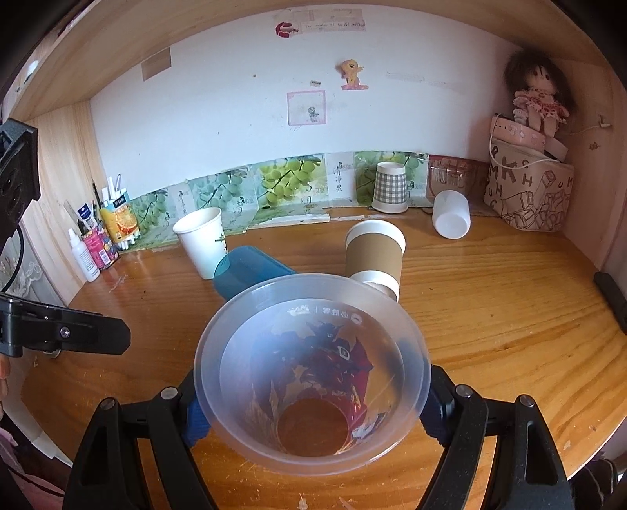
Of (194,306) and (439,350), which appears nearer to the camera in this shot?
(439,350)

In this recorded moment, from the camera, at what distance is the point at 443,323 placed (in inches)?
8.71

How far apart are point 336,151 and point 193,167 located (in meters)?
0.305

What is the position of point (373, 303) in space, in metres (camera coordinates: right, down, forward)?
(0.025, 0.011, 0.104)

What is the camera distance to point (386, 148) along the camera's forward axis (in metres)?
0.413

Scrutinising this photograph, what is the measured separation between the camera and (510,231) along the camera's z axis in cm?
34.6

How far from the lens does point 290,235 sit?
39.2 cm

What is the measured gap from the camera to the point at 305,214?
0.438 meters

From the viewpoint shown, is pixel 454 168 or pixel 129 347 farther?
pixel 454 168

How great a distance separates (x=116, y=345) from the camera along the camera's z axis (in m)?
0.084

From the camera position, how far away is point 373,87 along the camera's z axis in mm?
336

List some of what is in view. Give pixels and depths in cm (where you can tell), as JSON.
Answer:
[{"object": "printed cup", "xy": [314, 373]}, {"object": "desk", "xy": [490, 326], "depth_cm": 20.6}]

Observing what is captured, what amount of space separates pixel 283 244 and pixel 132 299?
0.880 ft

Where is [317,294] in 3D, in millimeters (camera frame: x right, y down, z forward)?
(0, 8, 112)

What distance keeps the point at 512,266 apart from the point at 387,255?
0.227 metres

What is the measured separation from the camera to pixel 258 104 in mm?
361

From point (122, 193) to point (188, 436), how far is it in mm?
585

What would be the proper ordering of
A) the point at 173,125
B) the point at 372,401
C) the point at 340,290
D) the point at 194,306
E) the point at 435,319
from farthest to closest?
the point at 173,125 > the point at 194,306 > the point at 435,319 > the point at 340,290 > the point at 372,401
